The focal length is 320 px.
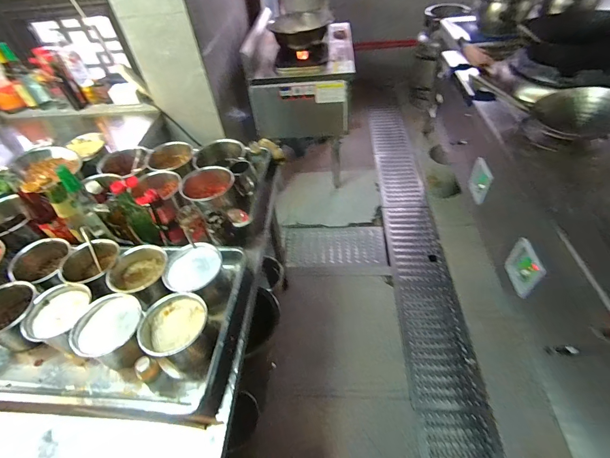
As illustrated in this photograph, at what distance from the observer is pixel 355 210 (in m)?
1.938

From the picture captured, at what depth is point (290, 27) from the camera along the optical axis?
5.125 feet

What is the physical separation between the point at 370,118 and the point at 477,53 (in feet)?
3.356

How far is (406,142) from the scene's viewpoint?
7.381 ft

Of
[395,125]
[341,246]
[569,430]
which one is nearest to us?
[569,430]

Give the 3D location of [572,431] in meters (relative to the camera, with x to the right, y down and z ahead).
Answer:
(0.712, 0.539, 0.857)

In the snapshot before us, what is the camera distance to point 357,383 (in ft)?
4.327

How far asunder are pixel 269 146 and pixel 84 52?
1038mm

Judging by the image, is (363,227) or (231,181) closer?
(231,181)

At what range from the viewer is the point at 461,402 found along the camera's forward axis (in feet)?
4.042

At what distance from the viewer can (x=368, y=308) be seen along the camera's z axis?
5.011ft

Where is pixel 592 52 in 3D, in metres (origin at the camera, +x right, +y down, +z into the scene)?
(1.238, -0.762, 1.388)

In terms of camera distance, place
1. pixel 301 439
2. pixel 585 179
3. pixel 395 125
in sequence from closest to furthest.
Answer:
pixel 585 179
pixel 301 439
pixel 395 125

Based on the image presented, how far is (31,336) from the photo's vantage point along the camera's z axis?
665 mm

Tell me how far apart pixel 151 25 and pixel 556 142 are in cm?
148.8

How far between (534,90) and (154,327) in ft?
5.070

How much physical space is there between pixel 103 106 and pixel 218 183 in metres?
0.931

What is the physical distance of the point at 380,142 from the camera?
2288mm

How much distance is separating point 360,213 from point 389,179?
0.347 metres

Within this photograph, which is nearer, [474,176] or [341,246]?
[474,176]

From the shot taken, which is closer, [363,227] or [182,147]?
[182,147]

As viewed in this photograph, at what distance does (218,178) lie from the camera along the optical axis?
992 millimetres

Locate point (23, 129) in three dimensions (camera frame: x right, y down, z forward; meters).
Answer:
(-1.358, -0.477, 1.552)
